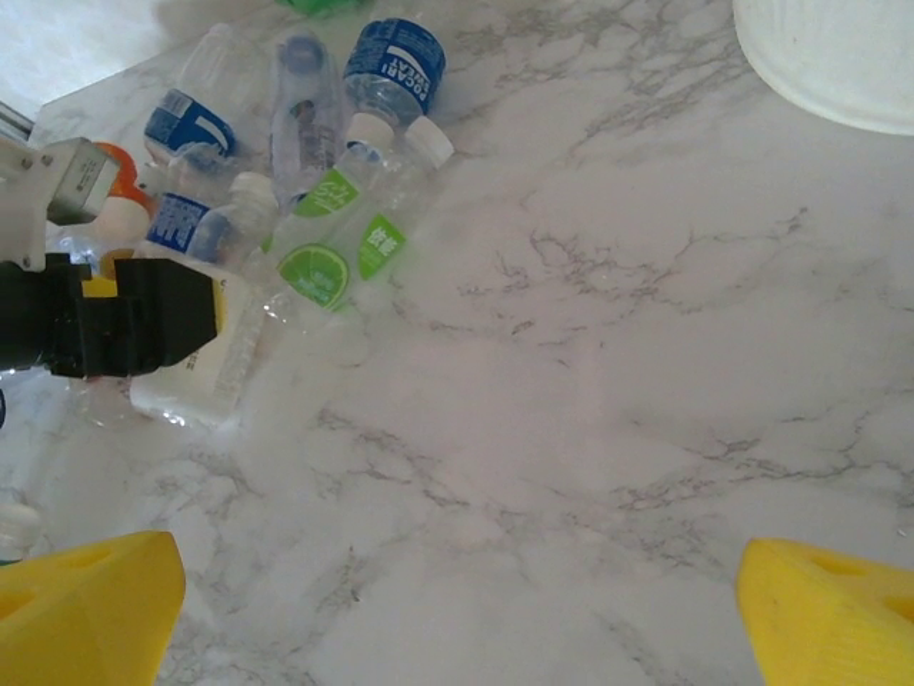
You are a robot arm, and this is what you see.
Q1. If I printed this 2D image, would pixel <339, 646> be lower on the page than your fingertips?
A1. Yes.

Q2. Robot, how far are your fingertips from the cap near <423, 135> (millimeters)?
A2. approx 319 mm

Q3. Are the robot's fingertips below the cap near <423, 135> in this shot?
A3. Yes.

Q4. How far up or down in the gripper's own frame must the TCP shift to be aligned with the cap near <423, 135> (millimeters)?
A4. You'd move 46 mm up.

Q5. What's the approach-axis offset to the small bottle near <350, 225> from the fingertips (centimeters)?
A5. About 27.8 cm, forward only.

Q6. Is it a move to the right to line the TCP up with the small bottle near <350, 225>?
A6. No.

